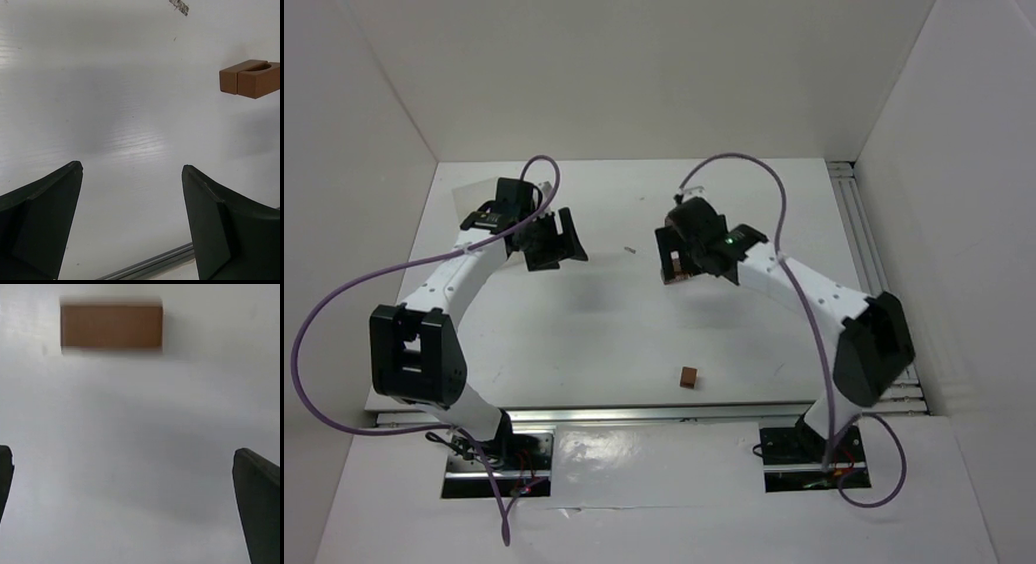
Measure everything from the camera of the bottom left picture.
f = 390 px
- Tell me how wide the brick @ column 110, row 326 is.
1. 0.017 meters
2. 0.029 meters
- 2.
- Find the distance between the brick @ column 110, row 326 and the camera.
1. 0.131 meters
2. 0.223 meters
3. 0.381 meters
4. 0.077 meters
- 2.
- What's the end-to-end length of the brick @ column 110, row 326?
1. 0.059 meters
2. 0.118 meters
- 1.
